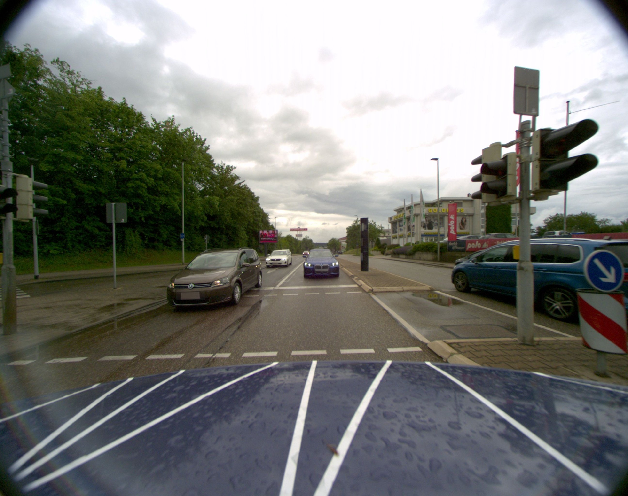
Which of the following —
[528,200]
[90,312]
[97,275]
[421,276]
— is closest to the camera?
[528,200]

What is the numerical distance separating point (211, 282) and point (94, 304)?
14.1ft

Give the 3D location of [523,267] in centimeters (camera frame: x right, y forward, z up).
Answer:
(277, 293, -22)

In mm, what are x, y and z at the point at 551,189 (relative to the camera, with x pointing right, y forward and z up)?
(2634, 2456, 675)

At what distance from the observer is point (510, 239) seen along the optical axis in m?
14.5

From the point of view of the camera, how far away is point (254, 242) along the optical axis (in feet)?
170

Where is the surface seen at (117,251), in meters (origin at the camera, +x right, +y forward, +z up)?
(-19.07, 21.29, -0.08)

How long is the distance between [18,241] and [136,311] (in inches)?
696

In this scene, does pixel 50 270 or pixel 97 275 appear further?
pixel 50 270

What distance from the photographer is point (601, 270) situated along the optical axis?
2.21 meters

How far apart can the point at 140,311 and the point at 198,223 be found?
78.8 feet

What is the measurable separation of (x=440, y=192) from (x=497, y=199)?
2190cm

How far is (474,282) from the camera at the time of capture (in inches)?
255

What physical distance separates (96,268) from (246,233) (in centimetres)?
3062

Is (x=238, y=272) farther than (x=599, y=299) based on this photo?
Yes

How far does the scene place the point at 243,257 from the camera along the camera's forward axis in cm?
759

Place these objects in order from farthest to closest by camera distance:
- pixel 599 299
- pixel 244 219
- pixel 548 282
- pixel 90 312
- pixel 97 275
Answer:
pixel 244 219 → pixel 97 275 → pixel 90 312 → pixel 548 282 → pixel 599 299

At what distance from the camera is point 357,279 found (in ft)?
34.3

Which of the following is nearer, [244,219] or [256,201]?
[244,219]

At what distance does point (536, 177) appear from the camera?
264cm

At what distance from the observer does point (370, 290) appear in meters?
7.61

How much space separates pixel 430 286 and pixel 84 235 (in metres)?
26.1

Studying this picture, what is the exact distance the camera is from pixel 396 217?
6014 centimetres
